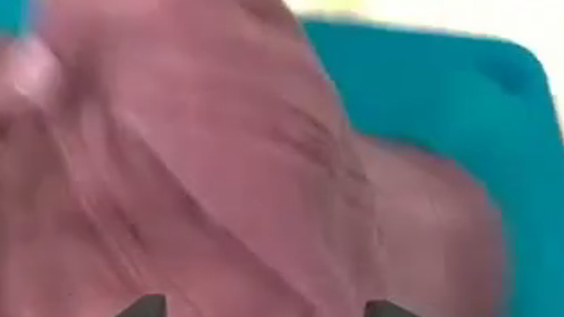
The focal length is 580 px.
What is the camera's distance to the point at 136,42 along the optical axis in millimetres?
156

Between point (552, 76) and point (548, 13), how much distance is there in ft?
0.156

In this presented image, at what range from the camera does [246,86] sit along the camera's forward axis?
158 mm

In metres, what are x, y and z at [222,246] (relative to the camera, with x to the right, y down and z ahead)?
(-0.016, 0.023, 0.152)

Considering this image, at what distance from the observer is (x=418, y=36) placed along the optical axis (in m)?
0.258

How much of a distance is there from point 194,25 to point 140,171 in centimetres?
4.1

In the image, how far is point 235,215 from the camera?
152mm

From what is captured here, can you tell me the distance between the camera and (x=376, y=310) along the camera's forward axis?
101mm

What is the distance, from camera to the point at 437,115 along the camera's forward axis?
0.281m

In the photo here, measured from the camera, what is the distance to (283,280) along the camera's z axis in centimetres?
15.3

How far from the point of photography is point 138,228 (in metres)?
0.152

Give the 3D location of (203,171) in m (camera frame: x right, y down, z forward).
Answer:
(-0.021, 0.003, 0.152)

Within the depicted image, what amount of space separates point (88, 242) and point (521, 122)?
189 mm

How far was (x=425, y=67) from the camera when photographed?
0.267m

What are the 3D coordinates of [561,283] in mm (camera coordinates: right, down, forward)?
(103, 47, 223)

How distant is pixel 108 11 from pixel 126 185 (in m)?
0.047
